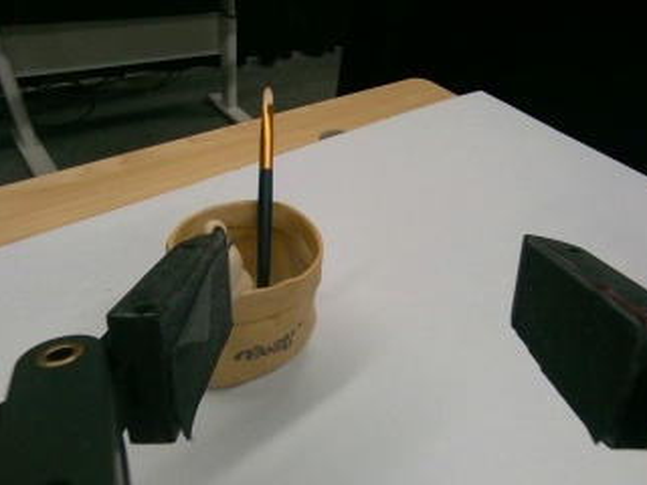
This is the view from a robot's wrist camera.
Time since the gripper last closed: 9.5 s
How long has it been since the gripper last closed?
It has been 9.5 seconds since the gripper last closed.
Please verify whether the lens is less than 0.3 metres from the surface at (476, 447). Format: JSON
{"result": true}
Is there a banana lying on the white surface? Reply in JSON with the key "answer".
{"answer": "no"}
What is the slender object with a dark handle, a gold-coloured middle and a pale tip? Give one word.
Paintbrush
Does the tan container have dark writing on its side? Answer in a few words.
Yes, it does.
